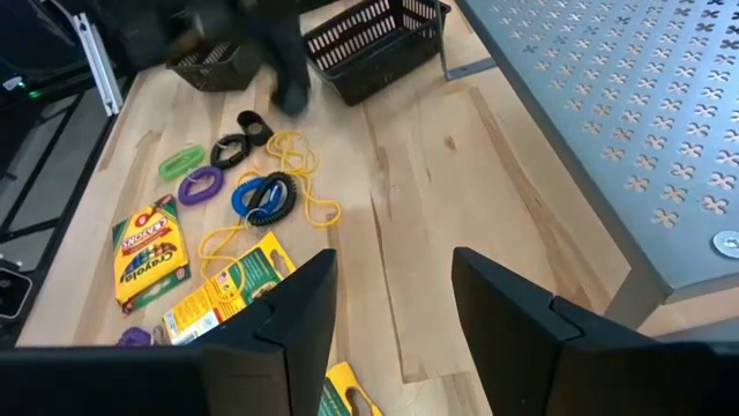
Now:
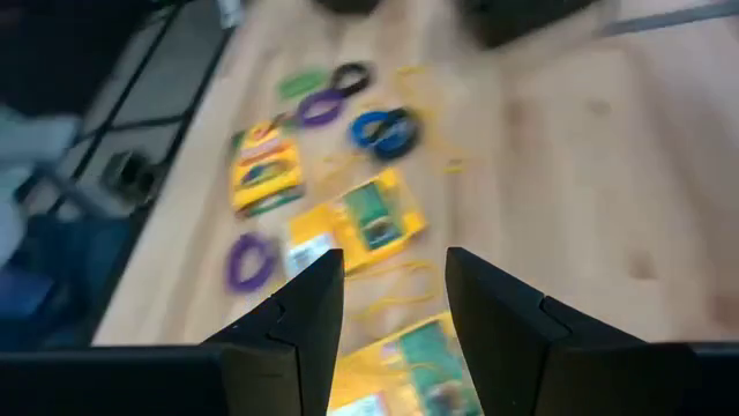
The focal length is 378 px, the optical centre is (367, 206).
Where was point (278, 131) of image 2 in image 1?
[161, 213]
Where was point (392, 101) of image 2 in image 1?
[268, 167]
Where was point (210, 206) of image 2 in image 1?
[91, 306]
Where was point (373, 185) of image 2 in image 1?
[255, 253]
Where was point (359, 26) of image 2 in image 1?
[237, 99]
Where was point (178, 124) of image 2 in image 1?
[55, 225]
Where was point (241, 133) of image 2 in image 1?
[123, 222]
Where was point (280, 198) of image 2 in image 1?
[164, 284]
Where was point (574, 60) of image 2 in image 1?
[425, 104]
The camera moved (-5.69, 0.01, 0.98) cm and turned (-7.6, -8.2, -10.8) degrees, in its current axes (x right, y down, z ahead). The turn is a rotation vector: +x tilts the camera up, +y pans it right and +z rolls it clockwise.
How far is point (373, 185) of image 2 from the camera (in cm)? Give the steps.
In image 1: (255, 253)
Lens distortion: small
With the camera's turn undone = (255, 253) rotated by (7.6, 8.2, 10.8) degrees = (310, 186)
Disparity in x = 310 - 373 = -63 px
Pixels from centre = 310 - 367 = -57 px
Depth = (focal length * move right - pixels from centre * move ahead) / disparity = (378 * (-5.69) - (-57) * 0.98) / (-63) = (-2150.82 - (-55.86)) / (-63) = -2094.96 / (-63) = 33.3 cm
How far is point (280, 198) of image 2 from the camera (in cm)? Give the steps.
In image 1: (164, 284)
Lens distortion: small
With the camera's turn undone = (164, 284) rotated by (7.6, 8.2, 10.8) degrees = (225, 198)
Disparity in x = 225 - 280 = -55 px
Pixels from centre = 225 - 367 = -142 px
Depth = (focal length * move right - pixels from centre * move ahead) / disparity = (378 * (-5.69) - (-142) * 0.98) / (-55) = (-2150.82 - (-139.16)) / (-55) = -2011.66 / (-55) = 36.6 cm
